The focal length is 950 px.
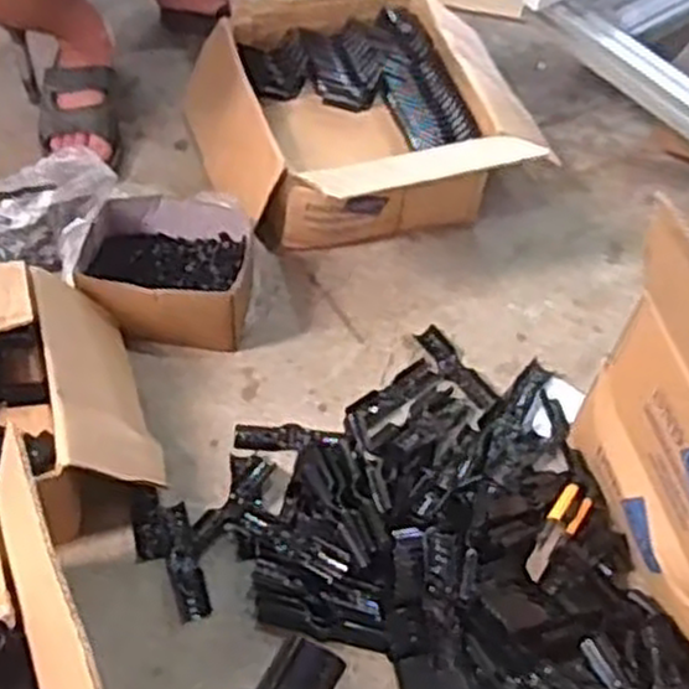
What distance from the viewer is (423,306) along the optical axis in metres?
1.241

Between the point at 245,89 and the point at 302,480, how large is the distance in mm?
530

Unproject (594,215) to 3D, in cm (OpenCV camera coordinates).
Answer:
(33.8, -16.9, 138.4)

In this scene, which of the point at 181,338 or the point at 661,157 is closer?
the point at 181,338

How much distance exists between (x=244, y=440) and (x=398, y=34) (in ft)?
2.132

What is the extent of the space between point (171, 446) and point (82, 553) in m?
0.159

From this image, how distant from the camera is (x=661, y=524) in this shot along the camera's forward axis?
36.41 inches

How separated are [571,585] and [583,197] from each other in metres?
0.647

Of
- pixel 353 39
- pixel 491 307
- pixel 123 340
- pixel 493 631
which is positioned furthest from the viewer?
pixel 353 39

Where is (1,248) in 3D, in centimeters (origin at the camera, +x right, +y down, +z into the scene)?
(-42.6, -11.6, 118.4)

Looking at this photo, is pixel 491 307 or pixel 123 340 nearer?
pixel 123 340

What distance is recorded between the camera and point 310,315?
1209 millimetres

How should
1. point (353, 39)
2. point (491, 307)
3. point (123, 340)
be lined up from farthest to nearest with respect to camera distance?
point (353, 39), point (491, 307), point (123, 340)

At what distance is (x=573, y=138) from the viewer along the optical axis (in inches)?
56.91

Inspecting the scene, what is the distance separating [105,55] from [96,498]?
671 mm

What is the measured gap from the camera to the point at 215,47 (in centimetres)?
132.8

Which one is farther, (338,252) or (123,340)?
(338,252)

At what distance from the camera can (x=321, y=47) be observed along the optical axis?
4.509ft

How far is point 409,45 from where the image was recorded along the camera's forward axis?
4.567ft

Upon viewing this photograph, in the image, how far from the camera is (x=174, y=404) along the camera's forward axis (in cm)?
108.2

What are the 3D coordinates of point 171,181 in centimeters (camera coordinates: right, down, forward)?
(-23.8, -21.6, 133.8)

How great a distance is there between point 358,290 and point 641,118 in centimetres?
55.8

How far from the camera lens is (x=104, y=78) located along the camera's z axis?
1358 millimetres
